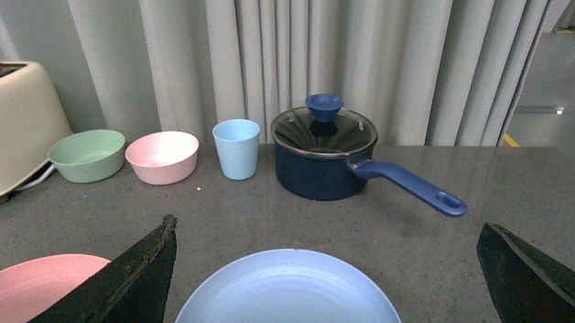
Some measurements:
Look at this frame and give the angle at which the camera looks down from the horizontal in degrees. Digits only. 30
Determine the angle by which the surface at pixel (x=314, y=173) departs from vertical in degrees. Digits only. 7
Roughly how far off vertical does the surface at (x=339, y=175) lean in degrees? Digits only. 7
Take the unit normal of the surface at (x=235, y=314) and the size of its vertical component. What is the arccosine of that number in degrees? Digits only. 14
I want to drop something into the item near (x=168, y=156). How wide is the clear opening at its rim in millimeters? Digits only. 111
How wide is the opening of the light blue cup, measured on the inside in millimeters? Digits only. 84
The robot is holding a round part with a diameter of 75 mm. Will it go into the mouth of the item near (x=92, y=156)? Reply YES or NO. YES.
